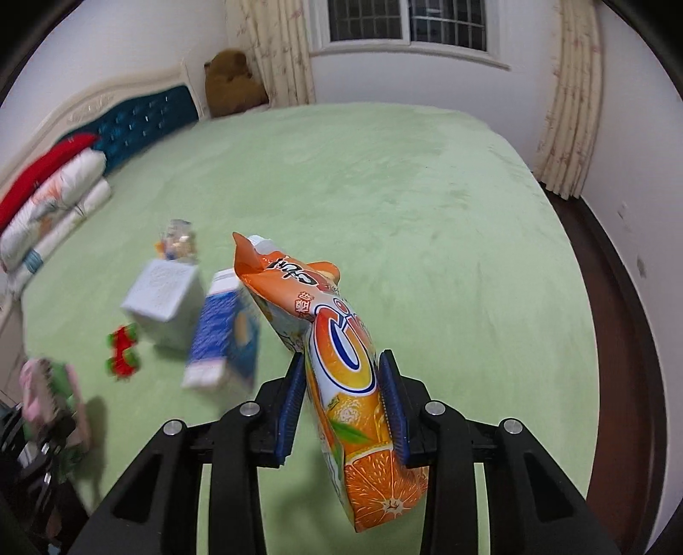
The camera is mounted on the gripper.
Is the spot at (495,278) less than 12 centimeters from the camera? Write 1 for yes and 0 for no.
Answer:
0
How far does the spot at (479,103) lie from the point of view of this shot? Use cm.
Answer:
About 134.6 centimeters
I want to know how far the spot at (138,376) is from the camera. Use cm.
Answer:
About 20.2 centimeters
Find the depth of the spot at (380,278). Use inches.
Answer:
About 10.3 inches
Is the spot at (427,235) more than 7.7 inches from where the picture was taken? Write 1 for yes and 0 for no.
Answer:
1
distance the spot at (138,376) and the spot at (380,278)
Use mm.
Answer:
About 277 millimeters
